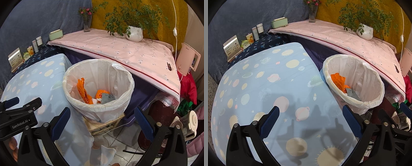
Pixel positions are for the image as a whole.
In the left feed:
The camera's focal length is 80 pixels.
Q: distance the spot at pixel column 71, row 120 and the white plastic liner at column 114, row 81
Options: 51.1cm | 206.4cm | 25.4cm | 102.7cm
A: 25.4cm
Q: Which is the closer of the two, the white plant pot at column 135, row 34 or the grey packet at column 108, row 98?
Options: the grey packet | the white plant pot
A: the grey packet
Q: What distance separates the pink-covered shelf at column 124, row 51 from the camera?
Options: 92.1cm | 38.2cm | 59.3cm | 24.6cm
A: 38.2cm
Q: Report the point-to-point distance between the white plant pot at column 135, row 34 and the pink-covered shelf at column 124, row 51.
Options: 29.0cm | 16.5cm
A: 29.0cm
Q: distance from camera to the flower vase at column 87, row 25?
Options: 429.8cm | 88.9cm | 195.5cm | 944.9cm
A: 88.9cm
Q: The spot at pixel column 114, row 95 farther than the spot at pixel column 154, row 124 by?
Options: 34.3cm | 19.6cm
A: 34.3cm
